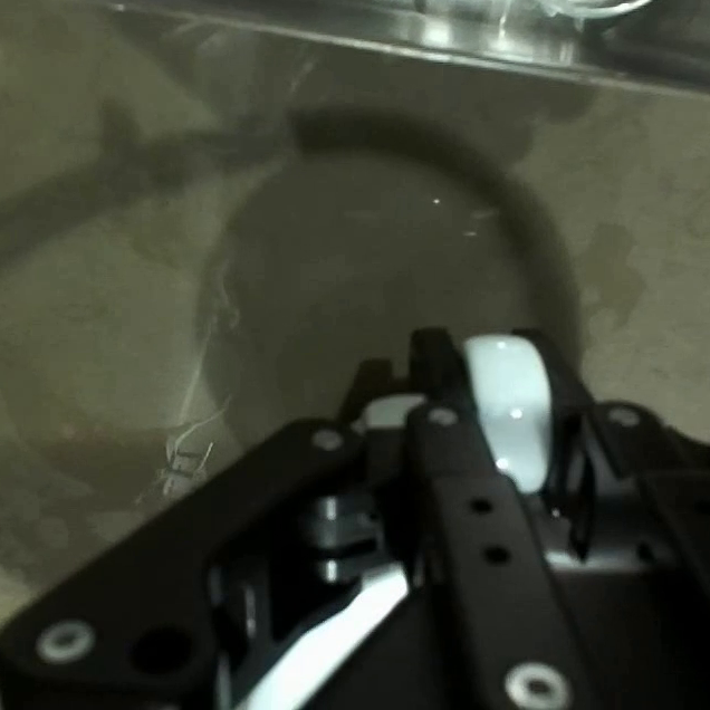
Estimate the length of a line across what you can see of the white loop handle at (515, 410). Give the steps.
Physical size ≈ 3.0 cm
Edge pixels: (500, 333), (532, 493)
Apparent size = √((532 − 500)² + (493 − 333)²) = 163 px
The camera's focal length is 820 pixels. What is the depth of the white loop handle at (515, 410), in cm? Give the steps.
Depth = focal length × physical size ÷ apparent size = 820 × 3.0 ÷ 163 = 15.1 cm
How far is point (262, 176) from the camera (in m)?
0.186
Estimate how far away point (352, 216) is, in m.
0.190
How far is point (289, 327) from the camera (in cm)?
20.0
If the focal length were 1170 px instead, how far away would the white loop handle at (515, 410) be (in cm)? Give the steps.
Depth = focal length × physical size ÷ apparent size = 1170 × 3.0 ÷ 163 = 21.5 cm
